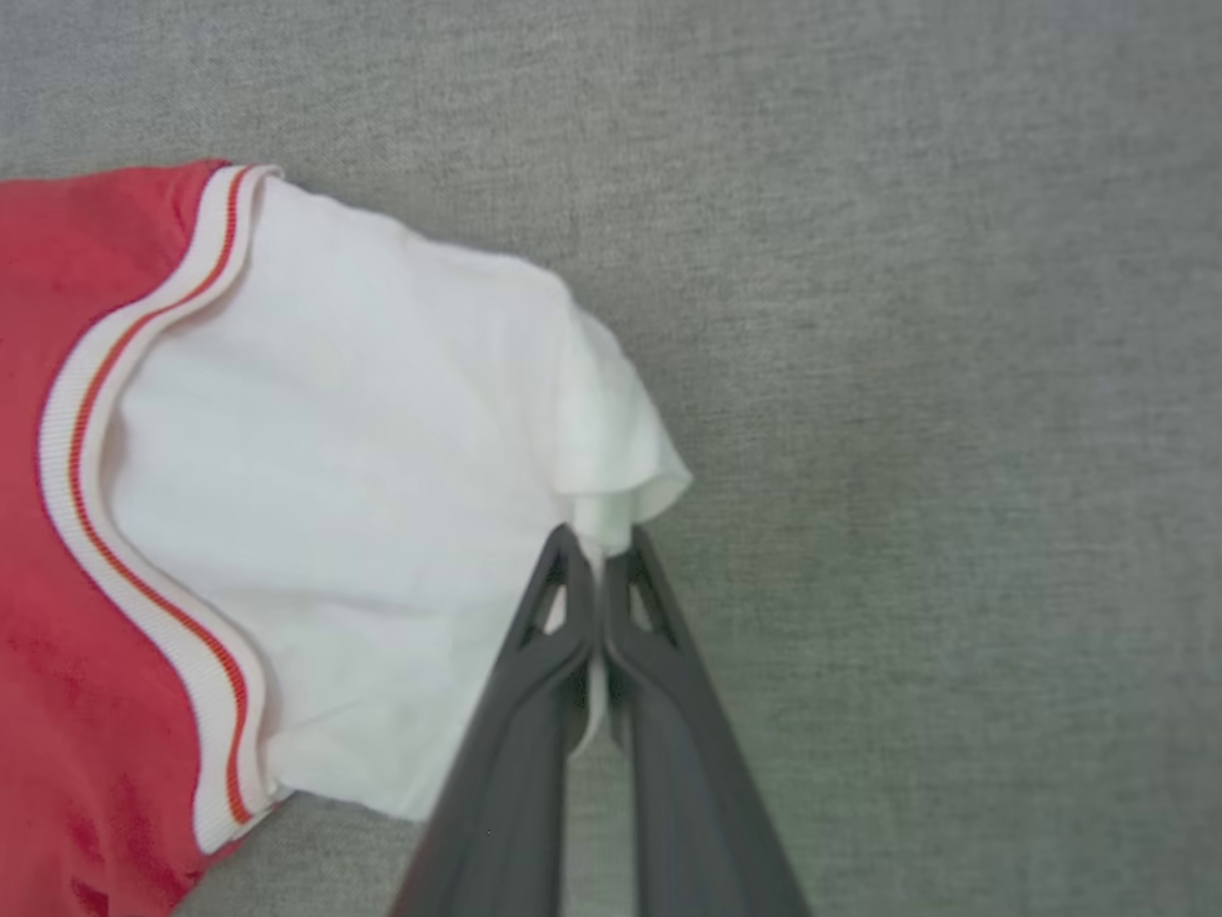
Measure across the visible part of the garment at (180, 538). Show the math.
Real size ≈ 16.3 cm
Edge pixels: (180, 167), (180, 896)
Apparent size = 896 - 167 = 729 px
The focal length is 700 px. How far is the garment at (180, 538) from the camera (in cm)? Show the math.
Depth = focal length * real size / apparent size = 700 * 16.3 / 729 = 15.7 cm
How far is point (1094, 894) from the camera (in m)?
0.127
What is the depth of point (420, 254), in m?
0.137
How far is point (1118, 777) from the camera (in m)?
0.126
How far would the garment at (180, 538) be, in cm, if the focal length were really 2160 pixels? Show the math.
Depth = focal length * real size / apparent size = 2160 * 16.3 / 729 = 48.3 cm
